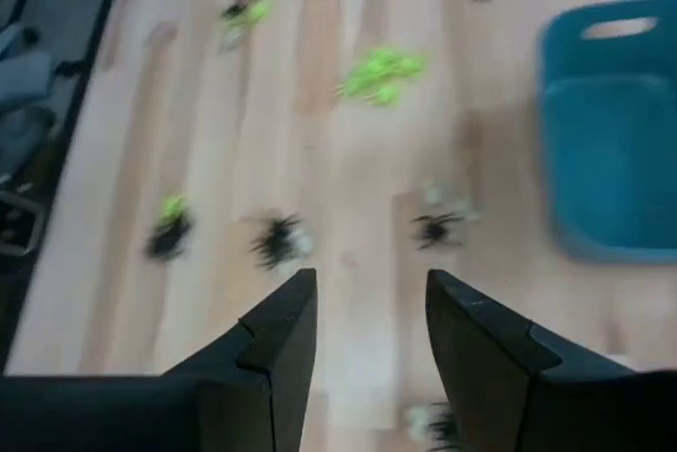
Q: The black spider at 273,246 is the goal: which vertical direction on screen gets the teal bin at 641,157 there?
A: Down.
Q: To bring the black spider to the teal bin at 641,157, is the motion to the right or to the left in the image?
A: Right.
